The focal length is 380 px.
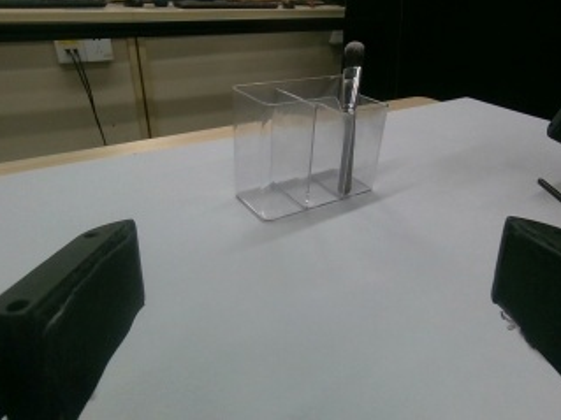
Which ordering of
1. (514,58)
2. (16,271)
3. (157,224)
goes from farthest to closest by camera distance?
1. (514,58)
2. (157,224)
3. (16,271)

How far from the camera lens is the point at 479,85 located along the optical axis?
1.206m

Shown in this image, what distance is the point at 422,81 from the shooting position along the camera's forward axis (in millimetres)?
1427

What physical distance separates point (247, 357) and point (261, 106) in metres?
0.170

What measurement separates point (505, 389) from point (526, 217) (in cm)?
20.4

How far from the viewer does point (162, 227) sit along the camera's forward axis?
0.312m

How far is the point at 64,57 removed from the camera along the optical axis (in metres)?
1.223

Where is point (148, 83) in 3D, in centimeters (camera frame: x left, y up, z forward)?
(50.0, 48.0, 144.2)

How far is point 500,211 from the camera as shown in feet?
1.158

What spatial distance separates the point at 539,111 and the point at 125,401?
123.0cm

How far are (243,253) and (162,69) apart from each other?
135.8 cm

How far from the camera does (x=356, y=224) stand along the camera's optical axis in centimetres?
32.7

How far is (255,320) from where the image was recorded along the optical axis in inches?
9.06

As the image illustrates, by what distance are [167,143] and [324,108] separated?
0.971ft

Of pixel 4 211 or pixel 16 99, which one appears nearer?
pixel 4 211

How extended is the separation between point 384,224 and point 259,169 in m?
0.117

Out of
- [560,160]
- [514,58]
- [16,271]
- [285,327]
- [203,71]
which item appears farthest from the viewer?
[203,71]

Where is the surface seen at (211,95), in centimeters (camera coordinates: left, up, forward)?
(28.9, 48.1, 160.4)

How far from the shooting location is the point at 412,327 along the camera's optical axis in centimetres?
23.0

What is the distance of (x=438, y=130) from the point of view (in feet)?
1.769

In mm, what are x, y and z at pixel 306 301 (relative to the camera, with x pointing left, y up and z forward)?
(-17, -59, 246)

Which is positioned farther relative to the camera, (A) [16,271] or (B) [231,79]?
(B) [231,79]

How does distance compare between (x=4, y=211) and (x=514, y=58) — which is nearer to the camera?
(x=4, y=211)
